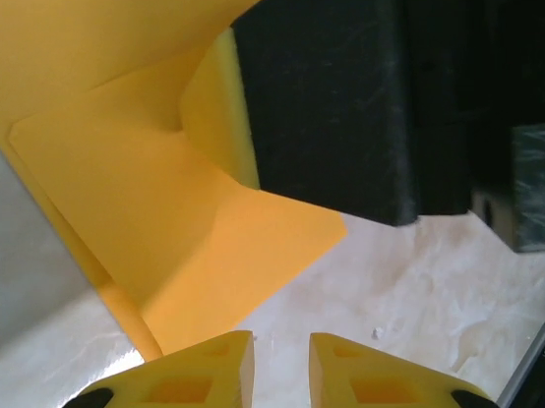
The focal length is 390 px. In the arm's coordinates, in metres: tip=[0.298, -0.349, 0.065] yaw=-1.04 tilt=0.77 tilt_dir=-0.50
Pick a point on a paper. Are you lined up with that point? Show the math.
Paper: at (197, 235)
Going straight down, the gripper lands at: (191, 299)
Gap right in the picture ≈ 0.002 m
Gap up in the picture ≈ 0.022 m
Picture right, in the arm's axes = (cos(yaw), sin(yaw)) = (cos(-1.04), sin(-1.04)) = (0.506, -0.862)
Picture up, in the arm's axes = (-sin(yaw), cos(yaw)) = (0.862, 0.506)
Move = gap right × picture right + gap up × picture up = 0.002 × (0.506, -0.862) + 0.022 × (0.862, 0.506) = (0.020, 0.009) m
Goal = tip + move = (0.298, -0.349) + (0.020, 0.009) = (0.318, -0.340) m
Length of the move = √(0.020² + 0.009²) = 0.022 m
Lined up (within 0.02 m)? 0.022 ≥ 0.02, so no
